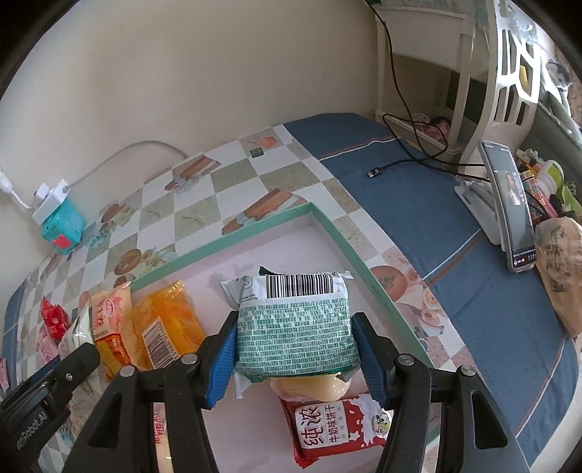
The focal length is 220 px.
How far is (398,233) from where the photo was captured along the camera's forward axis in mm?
223

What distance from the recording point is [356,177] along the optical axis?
28.1cm

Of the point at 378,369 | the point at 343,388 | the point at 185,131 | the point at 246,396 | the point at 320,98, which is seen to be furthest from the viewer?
the point at 320,98

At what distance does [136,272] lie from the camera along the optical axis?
0.762ft

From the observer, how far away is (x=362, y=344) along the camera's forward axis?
0.091m

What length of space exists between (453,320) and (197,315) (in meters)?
0.241

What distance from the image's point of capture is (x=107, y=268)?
244mm

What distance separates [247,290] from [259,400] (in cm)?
10.4

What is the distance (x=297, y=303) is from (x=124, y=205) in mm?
407

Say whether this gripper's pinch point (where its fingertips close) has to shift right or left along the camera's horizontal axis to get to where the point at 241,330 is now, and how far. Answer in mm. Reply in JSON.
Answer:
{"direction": "left", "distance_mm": 26}

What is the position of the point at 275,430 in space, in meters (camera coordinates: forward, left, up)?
(0.132, 0.015, -0.132)

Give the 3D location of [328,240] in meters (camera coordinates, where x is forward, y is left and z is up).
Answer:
(0.216, -0.033, 0.015)

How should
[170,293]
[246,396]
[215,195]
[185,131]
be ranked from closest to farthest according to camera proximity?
[246,396] < [170,293] < [215,195] < [185,131]

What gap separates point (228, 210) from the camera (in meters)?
0.268

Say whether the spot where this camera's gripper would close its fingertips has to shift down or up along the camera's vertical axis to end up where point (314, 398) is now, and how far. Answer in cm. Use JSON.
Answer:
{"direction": "down", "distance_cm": 4.8}

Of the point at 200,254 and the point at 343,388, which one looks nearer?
the point at 343,388

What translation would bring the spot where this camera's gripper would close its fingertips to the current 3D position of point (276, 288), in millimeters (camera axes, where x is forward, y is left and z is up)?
(-22, 10, 21)

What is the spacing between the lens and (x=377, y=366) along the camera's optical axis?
0.240 feet

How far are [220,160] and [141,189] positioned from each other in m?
0.168

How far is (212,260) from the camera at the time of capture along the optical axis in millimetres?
216

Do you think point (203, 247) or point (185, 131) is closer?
point (203, 247)

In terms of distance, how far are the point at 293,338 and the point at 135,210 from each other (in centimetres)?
36.2

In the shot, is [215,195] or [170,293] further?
[215,195]

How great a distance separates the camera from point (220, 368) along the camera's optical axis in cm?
7.5

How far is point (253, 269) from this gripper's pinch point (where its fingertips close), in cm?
9.9

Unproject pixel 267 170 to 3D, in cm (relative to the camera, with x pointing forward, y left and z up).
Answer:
(30.8, 4.0, 12.6)

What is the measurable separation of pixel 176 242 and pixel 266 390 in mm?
201
